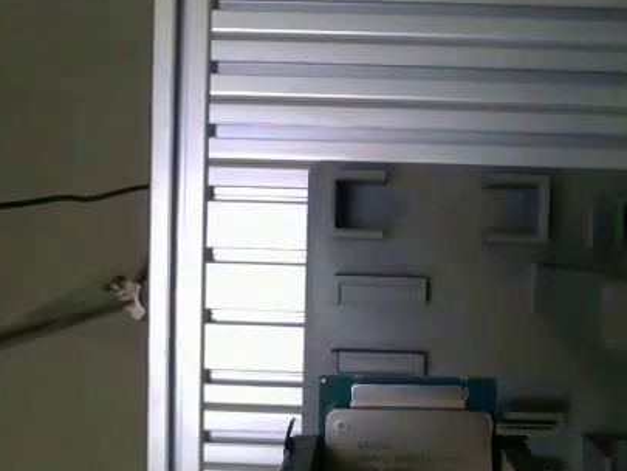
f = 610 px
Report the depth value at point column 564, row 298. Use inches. I'd estimate 12.2 inches.
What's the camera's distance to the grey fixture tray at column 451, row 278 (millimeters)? Its depth is about 379 millimeters.
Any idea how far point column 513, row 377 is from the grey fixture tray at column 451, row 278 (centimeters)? ~7.5 centimeters
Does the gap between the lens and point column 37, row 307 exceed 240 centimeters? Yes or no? No
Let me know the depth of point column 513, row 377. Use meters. It's roughly 0.375 meters from the lens.
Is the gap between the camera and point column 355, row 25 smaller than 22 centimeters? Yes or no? No
